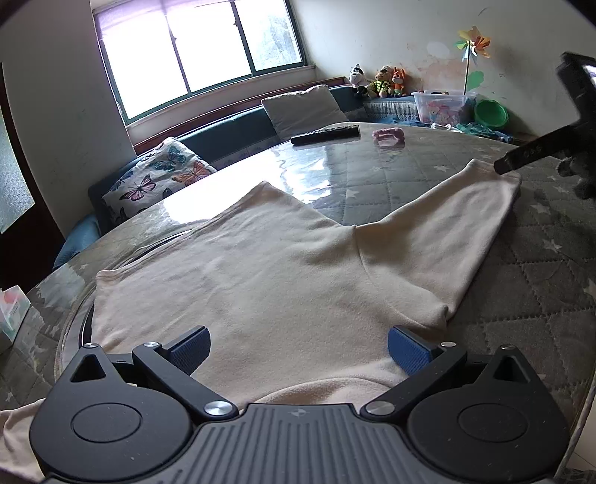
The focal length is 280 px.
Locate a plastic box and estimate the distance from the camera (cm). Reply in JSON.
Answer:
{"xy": [443, 106], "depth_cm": 143.0}

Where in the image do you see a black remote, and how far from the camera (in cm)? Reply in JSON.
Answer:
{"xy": [326, 135], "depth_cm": 59.0}

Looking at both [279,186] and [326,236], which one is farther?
[279,186]

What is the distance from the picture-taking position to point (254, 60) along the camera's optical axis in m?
2.306

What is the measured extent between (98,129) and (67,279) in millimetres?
1636

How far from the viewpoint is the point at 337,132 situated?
58.0 centimetres

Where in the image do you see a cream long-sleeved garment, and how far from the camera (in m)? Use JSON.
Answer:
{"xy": [261, 276], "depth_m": 0.236}

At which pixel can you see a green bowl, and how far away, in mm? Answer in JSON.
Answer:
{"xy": [492, 114], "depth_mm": 1275}

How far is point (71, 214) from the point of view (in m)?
1.422

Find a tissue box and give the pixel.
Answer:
(11,313)

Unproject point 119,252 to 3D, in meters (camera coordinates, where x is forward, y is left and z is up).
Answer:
(0.383, 0.295, 0.014)

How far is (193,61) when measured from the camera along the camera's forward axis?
201.4 cm

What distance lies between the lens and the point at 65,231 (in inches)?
56.38

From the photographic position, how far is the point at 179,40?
5.989 feet

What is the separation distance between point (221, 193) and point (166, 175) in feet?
3.892

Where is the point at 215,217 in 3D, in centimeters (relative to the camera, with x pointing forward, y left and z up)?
(35.7, 11.2, 5.9)

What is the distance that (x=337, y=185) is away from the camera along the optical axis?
0.356m

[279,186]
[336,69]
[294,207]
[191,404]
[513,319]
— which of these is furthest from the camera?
[336,69]

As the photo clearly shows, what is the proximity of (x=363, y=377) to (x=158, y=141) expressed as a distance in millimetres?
2271

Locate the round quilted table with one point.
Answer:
(540,268)

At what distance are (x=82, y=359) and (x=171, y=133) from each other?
7.510 feet

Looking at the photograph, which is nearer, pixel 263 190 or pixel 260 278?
pixel 260 278

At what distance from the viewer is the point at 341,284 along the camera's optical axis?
19.7 cm
